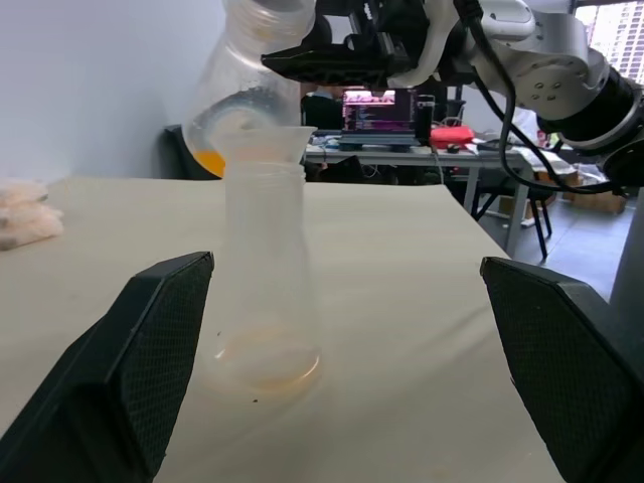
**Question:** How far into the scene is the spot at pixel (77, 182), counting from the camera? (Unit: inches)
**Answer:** 29.8 in

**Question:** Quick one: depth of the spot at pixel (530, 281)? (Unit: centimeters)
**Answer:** 8.0 cm

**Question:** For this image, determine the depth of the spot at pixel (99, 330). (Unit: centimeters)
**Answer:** 6.5 cm

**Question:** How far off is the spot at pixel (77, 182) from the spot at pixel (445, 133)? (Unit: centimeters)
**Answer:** 93.7 cm

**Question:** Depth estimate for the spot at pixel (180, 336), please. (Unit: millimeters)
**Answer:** 77 mm

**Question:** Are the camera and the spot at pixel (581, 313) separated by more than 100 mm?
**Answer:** no

